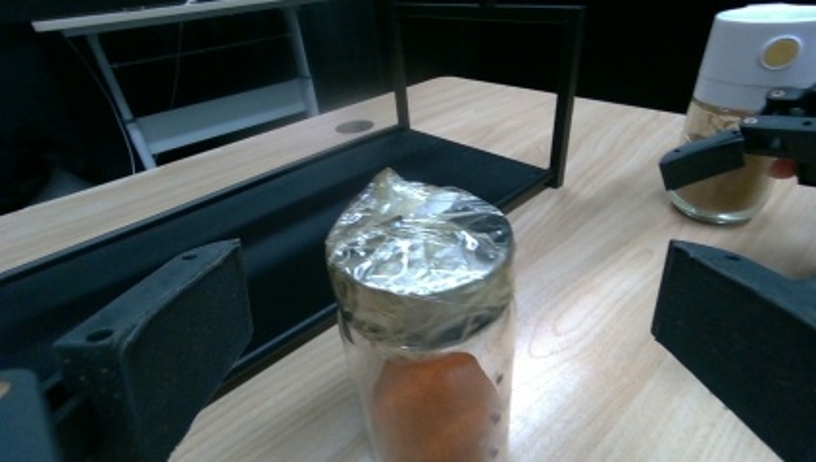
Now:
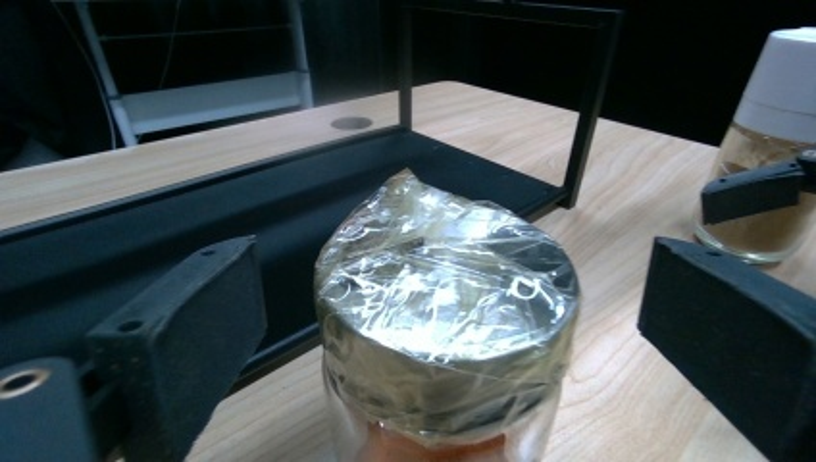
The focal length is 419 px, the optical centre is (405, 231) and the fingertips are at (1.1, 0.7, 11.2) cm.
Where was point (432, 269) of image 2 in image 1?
[407, 237]
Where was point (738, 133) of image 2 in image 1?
[697, 107]
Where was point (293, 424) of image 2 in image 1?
[322, 385]
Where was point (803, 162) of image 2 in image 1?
[745, 129]
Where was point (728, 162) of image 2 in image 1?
[692, 133]
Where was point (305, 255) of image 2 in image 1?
[320, 248]
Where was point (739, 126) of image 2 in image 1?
[698, 100]
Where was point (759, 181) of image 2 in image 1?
[707, 149]
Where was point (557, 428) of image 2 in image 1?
[542, 370]
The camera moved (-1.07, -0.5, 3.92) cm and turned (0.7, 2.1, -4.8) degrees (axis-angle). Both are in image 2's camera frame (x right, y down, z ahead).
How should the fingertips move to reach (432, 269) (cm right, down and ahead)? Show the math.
Match in image 1: (407, 237)
Lens distortion: small
Without the rotation = (407, 237) rotated by (-0.7, -2.1, 4.8) degrees = (391, 242)
Parallax in x = 391 - 432 = -41 px
Pixels from centre = 391 - 405 = -14 px
Depth = (focal length * move right - pixels from centre * move ahead) / parallax = (419 * (-1.07) - (-14) * 3.92) / (-41) = (-448.33 - (-54.88)) / (-41) = -393.45 / (-41) = 9.6 cm
Right of the camera = (x - centre x) * depth / focal length = (432 - 405) * 9.6 / 419 = 0.6 cm
Down from the camera = (y - centre y) * depth / focal length = (269 - 231) * 9.6 / 419 = 0.9 cm
From the fingertips = (right, down, depth) - fingertips = (0.6, 0.9, 9.6) - (1.1, 0.7, 11.2) = (-0.5, 0.2, -1.6) cm
Between the fingers? yes
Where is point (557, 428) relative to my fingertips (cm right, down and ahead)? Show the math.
Match in image 1: (542, 370)
Lens distortion: small
Without the rotation = (542, 370) rotated by (-0.7, -2.1, 4.8) degrees = (514, 384)
Parallax in y = 384 - 428 = -44 px
Pixels from centre = 384 - 231 = 153 px
Depth = (focal length * move down - pixels from centre * move ahead) / parallax = (419 * (-0.5) - 153 * 3.92) / (-44) = (-209.5 - 599.76) / (-44) = -809.26 / (-44) = 18.4 cm
Right of the camera: about 6.7 cm
Down from the camera: about 8.8 cm
From the fingertips = (right, down, depth) - fingertips = (6.7, 8.8, 18.4) - (1.1, 0.7, 11.2) = (5.6, 8.1, 7.2) cm
Between the fingers? no
